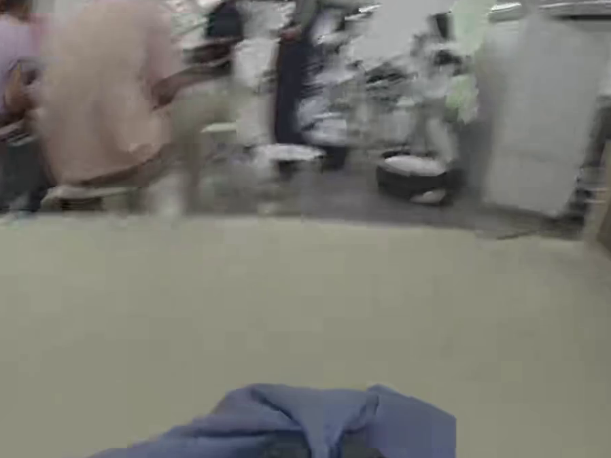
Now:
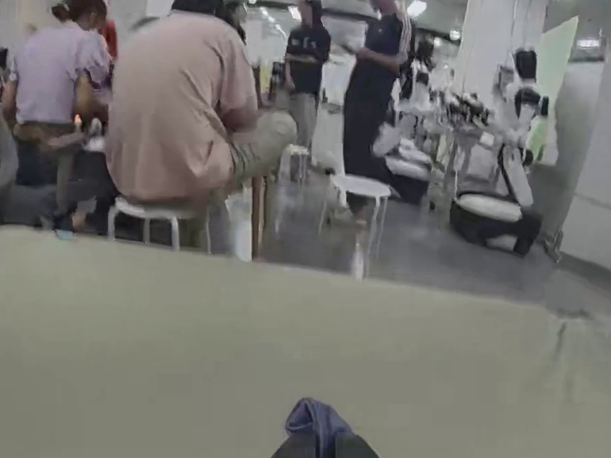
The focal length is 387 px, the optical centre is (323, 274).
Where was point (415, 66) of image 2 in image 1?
[331, 40]
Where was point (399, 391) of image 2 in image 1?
[354, 308]
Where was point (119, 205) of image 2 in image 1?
[55, 192]
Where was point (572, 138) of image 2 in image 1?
[492, 94]
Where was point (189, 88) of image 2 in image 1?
[119, 66]
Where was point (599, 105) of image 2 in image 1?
[517, 62]
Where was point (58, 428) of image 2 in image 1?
[35, 379]
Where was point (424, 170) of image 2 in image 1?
[345, 138]
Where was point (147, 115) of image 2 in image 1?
[81, 96]
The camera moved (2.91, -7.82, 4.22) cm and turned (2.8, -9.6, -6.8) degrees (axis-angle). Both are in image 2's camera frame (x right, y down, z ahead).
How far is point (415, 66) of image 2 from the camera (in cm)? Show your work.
In image 1: (331, 40)
Lens distortion: too large to triangulate
Depth ~ 311.8 cm
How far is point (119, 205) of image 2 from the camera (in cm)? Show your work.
In image 1: (55, 192)
Lens distortion: too large to triangulate
Depth ~ 109.4 cm
